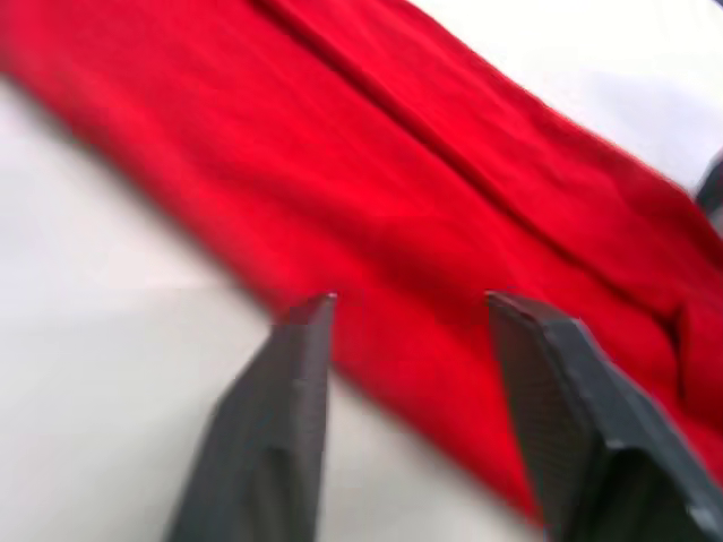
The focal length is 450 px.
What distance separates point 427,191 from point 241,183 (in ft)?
0.207

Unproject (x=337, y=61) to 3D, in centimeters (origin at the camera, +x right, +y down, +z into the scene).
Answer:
(-0.9, -8.3, 17.5)

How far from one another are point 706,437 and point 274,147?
0.168 metres

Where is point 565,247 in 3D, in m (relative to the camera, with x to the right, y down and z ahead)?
(0.077, -0.009, 0.168)

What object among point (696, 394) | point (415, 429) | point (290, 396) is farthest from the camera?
point (696, 394)

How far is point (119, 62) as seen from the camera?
13.2 centimetres

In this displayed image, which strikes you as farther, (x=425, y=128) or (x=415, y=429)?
(x=425, y=128)

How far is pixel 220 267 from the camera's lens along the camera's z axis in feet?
0.386

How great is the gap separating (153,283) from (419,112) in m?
0.120

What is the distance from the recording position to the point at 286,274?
0.118 meters

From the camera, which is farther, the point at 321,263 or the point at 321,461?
the point at 321,263

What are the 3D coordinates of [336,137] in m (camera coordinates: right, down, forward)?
(-0.009, -0.046, 0.153)

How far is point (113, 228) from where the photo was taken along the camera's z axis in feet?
0.373

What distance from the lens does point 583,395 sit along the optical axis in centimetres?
6.0

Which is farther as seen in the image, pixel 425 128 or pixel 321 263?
pixel 425 128

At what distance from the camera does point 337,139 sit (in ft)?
0.502

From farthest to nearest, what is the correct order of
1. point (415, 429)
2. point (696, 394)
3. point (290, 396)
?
1. point (696, 394)
2. point (415, 429)
3. point (290, 396)

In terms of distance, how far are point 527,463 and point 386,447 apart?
3.7 cm

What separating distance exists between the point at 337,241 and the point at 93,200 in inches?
2.56

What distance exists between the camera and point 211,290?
0.115 m

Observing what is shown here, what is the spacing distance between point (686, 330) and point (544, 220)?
6.3cm

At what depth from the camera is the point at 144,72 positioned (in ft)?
0.439

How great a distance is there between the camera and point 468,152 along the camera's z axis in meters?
0.179
